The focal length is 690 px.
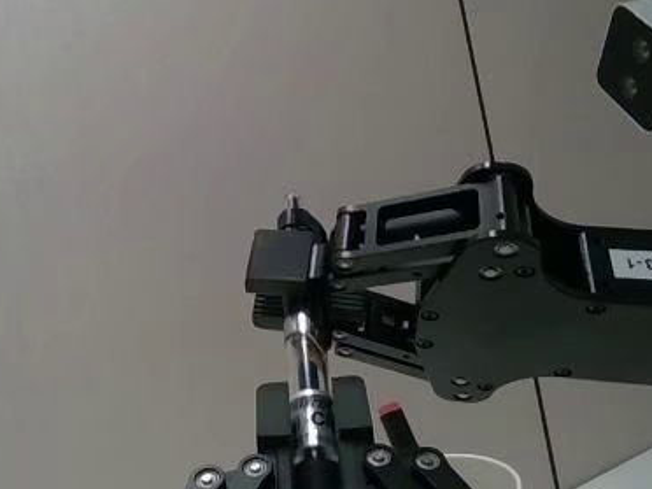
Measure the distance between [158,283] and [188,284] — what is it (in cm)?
1.9

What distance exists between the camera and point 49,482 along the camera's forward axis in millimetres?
390

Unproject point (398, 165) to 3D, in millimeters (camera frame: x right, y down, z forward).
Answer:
(52, -57, 500)

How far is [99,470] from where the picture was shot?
1.322 feet

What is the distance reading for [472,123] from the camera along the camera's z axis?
0.53 m

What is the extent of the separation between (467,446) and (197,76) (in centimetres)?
32.9

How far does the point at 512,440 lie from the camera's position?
550 mm

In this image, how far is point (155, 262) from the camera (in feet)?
1.37

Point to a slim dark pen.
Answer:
(304, 374)

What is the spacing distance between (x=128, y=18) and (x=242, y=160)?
11.4cm

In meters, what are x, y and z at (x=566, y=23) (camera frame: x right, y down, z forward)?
(0.201, -0.185, 0.572)

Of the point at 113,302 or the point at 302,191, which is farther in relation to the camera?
the point at 302,191

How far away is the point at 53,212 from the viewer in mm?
389

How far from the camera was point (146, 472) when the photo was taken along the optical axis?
416mm

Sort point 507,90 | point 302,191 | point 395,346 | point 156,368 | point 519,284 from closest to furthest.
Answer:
point 519,284 → point 395,346 → point 156,368 → point 302,191 → point 507,90

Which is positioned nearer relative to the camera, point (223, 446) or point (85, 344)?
point (85, 344)

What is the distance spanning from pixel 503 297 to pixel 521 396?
40.8 cm

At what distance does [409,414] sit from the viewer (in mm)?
503
